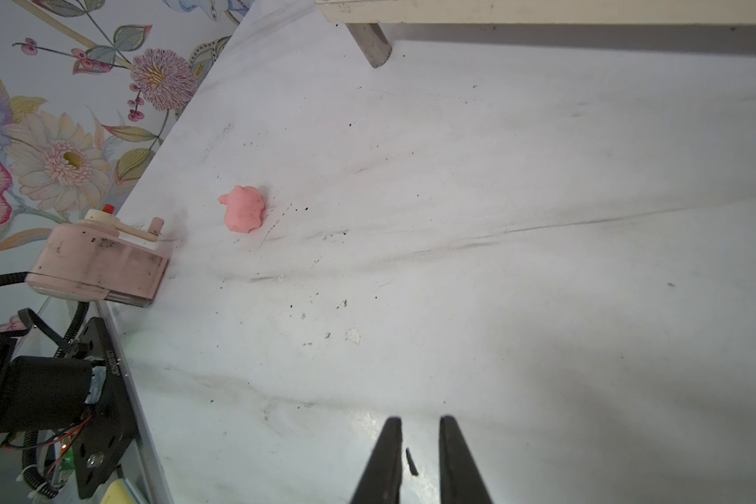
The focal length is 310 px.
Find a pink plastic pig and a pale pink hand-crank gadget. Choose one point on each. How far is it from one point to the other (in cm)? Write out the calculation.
Pink plastic pig: at (244, 201), depth ~ 28.4 cm
Pale pink hand-crank gadget: at (89, 266), depth ~ 29.7 cm
Gap across the image ~ 16.8 cm
Depth gap = 29.7 - 28.4 = 1.3 cm
Distance = sqrt(gap across the image**2 + depth gap**2) = sqrt(16.8**2 + 1.3**2) = 16.9 cm
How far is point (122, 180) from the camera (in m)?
0.523
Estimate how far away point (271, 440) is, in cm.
21.0
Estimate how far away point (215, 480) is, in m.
0.221
